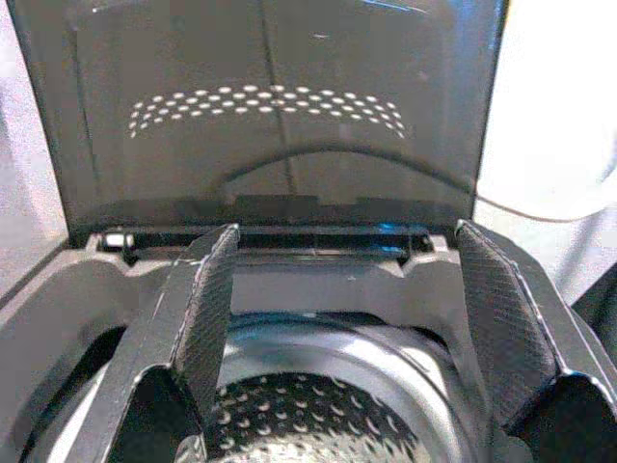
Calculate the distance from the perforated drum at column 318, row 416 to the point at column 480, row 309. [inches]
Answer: 18.3 in
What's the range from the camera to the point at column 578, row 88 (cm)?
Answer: 50.0 cm
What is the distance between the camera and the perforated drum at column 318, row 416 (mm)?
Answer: 499 mm
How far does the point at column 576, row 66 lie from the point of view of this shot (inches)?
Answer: 19.3 in
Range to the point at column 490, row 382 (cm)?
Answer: 10.3 cm
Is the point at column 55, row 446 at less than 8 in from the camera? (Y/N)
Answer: N
